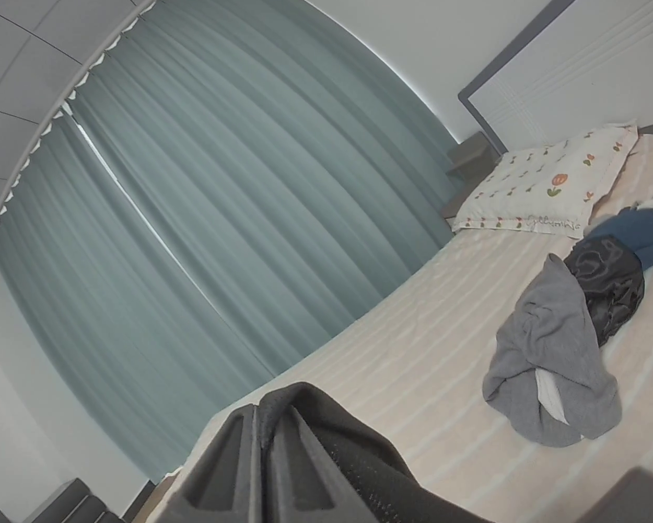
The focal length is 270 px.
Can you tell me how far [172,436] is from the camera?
156.9 centimetres

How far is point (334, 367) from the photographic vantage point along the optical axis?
944 millimetres

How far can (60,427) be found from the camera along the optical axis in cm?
120.2

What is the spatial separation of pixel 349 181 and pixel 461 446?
51.51 inches

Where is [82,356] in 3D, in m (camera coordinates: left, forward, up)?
(1.829, 1.456, -0.758)

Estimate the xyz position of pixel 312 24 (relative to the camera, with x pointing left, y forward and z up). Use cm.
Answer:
(-0.2, 136.1, 144.6)

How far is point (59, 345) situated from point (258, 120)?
2.313m

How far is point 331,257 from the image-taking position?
1.499m

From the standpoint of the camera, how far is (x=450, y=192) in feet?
5.128

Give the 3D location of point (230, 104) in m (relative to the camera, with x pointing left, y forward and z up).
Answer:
(0.519, 1.377, 0.928)

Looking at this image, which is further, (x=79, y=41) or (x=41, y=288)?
(x=41, y=288)

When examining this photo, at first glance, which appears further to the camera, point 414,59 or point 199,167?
point 199,167

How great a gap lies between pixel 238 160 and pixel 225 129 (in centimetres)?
20.7

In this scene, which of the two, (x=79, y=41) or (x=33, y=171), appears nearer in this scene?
(x=79, y=41)

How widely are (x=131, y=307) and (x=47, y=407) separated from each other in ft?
4.000

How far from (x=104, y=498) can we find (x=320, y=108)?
3.147m

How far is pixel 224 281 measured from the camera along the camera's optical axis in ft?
4.843

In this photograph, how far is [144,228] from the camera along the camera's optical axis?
1.408m

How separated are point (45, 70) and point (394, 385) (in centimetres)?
261.6

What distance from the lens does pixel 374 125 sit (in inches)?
57.14

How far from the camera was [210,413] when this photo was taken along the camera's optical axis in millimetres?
1558
